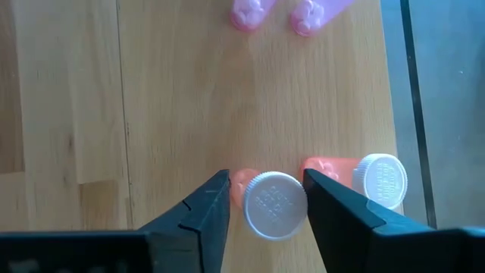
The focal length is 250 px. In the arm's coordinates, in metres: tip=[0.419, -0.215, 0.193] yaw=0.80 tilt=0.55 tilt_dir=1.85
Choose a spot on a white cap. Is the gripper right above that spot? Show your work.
White cap: pixel (275, 205)
Going straight down, the gripper lands at: (271, 178)
Gap right in the picture ≈ -0.003 m
Gap up in the picture ≈ -0.010 m
Picture right, in the arm's axes = (cos(yaw), sin(yaw)) = (cos(0.80), sin(0.80)) = (0.697, 0.717)
Picture up, in the arm's axes = (-sin(yaw), cos(yaw)) = (-0.717, 0.697)
Move = gap right × picture right + gap up × picture up = -0.003 × (0.697, 0.717) + (-0.010) × (-0.717, 0.697) = (0.005, -0.009) m
Target = tip + move = (0.419, -0.215) + (0.005, -0.009) = (0.424, -0.224) m
Length of the move = √(0.005² + (-0.009)²) = 0.010 m
Lined up (within 0.02 m)? 0.010 < 0.02, so yes
